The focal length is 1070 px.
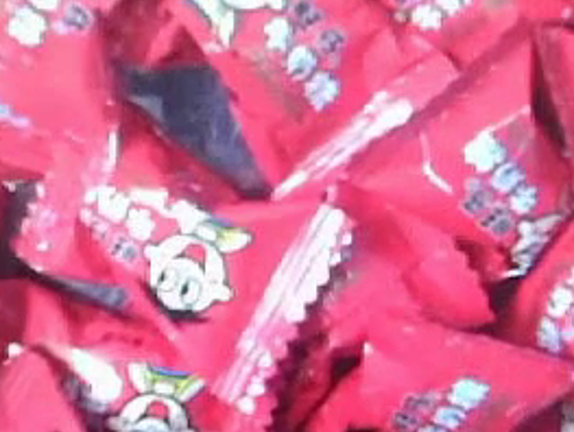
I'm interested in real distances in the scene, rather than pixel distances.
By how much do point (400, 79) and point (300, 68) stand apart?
0.047 feet

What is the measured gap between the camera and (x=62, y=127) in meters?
0.144

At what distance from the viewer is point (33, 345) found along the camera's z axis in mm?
151

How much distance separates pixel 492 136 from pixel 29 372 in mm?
70

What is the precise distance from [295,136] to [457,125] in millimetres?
22

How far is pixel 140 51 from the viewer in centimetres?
14.5

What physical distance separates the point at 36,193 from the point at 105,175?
0.52 inches

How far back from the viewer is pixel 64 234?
0.151 m

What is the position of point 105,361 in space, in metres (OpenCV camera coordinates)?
(-0.025, 0.020, 0.149)

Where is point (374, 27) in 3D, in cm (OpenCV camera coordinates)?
(1.1, -2.5, 14.2)

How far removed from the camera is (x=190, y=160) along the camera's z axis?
15.2cm

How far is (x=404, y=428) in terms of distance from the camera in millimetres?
148

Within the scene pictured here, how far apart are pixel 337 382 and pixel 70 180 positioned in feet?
0.158

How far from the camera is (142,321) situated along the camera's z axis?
0.153 metres

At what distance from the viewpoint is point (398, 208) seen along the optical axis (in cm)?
14.4

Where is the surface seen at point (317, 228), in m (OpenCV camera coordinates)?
(0.004, 0.002, 0.141)

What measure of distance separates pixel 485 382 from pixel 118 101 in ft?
0.203

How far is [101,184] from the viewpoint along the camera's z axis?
14.7cm
